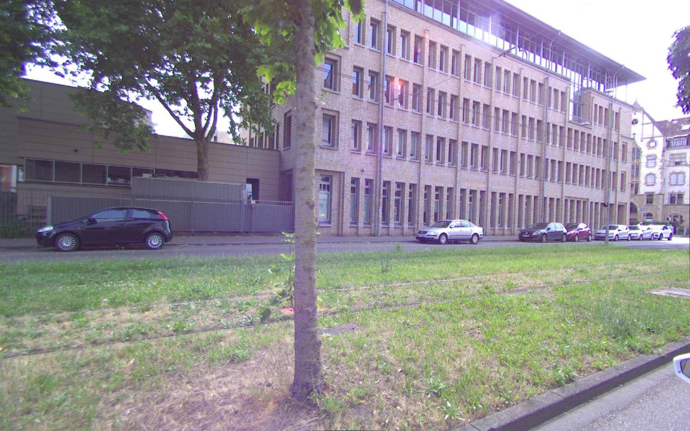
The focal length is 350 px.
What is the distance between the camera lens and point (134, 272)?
7.37m

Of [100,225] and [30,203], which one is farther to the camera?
[30,203]

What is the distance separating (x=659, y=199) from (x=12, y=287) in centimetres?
9091

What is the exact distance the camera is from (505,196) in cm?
3071

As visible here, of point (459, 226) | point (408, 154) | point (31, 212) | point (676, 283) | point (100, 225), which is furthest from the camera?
point (408, 154)

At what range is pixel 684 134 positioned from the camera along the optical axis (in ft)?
220

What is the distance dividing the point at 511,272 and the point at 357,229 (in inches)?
561

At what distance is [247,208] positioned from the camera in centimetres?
1912

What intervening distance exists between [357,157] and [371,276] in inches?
622

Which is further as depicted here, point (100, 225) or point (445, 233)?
point (445, 233)

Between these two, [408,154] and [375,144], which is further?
[408,154]

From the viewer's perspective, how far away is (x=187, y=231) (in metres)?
17.4

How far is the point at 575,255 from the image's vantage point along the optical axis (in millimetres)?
13604

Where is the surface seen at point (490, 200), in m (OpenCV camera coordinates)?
(12.16, -1.39, 30.17)

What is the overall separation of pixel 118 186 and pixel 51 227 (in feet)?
26.3

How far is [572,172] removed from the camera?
36.4m

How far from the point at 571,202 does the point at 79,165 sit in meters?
41.1

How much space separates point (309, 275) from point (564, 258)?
1001 centimetres

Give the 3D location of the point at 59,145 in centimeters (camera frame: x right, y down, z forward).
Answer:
(-1410, -340, 1729)

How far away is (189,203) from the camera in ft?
57.9

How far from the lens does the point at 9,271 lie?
22.1 feet

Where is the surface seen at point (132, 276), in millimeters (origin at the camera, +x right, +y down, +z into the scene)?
(-4221, 1088, 6937)

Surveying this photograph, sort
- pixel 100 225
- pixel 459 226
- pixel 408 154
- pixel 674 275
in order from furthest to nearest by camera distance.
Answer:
pixel 408 154, pixel 459 226, pixel 100 225, pixel 674 275
